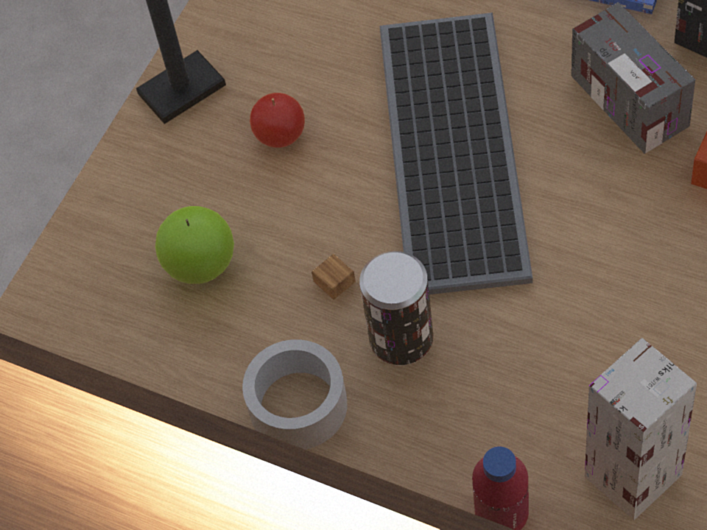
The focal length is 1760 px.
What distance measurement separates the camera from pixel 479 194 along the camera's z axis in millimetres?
1869

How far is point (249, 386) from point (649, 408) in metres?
0.417

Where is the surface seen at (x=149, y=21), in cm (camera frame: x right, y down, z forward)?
(-36.1, -43.0, 309.8)

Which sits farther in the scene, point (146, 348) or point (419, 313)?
point (146, 348)

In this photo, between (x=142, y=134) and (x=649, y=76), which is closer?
(x=649, y=76)

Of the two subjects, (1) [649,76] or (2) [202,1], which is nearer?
(1) [649,76]

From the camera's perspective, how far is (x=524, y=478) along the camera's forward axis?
1.619 metres

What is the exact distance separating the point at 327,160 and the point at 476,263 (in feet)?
0.722

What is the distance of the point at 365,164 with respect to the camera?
192.4cm

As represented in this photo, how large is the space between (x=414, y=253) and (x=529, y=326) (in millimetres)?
143

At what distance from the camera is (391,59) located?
1.980 m

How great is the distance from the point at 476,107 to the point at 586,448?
0.453 meters

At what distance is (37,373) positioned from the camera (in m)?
1.326

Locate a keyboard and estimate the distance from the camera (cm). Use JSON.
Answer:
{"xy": [454, 154], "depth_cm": 190.3}

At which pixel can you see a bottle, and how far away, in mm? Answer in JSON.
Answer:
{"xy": [501, 488], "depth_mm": 1605}

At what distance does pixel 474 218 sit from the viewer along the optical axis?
6.080 feet

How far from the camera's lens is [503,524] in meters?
1.654

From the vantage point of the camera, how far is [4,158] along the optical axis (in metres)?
2.968

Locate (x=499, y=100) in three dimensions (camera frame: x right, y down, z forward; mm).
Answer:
(161, -181, 1936)
